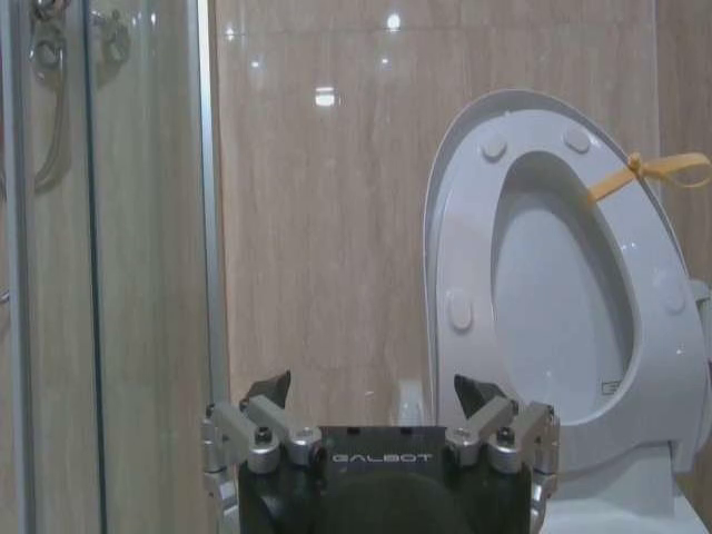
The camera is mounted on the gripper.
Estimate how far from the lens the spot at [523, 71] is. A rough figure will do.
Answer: 854 millimetres
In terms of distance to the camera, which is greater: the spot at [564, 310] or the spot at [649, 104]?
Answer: the spot at [649, 104]
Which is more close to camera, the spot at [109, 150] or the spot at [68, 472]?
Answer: the spot at [68, 472]
